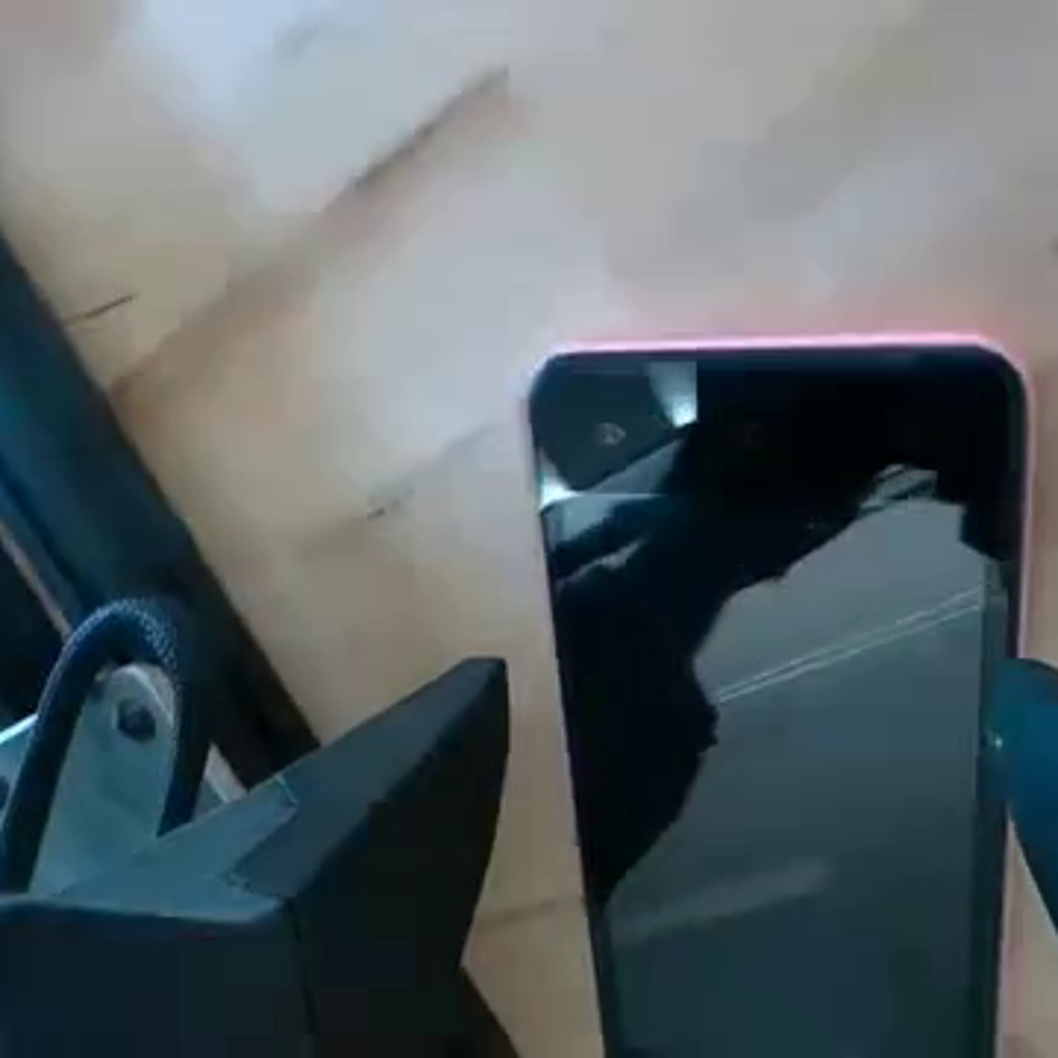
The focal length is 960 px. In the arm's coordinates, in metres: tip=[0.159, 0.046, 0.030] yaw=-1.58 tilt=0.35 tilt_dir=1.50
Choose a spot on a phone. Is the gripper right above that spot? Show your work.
Phone: at (774, 615)
Going straight down, the gripper lands at: (792, 618)
Gap right in the image: about -0.002 m
Gap up in the image: about 0.000 m
Image right, in the arm's axes = (cos(yaw), sin(yaw)) = (cos(-1.58), sin(-1.58)) = (-0.009, -1.000)
Image up, in the arm's axes = (-sin(yaw), cos(yaw)) = (1.000, -0.009)
Move = gap right * image right + gap up * image up = -0.002 * (-0.009, -1.000) + 0.000 * (1.000, -0.009) = (0.000, 0.002) m
Goal = tip + move = (0.159, 0.046) + (0.000, 0.002) = (0.159, 0.048) m
Distance to move = sqrt(0.000^2 + 0.002^2) = 0.002 m
Lined up (within 0.02 m)? 0.002 < 0.02, so yes
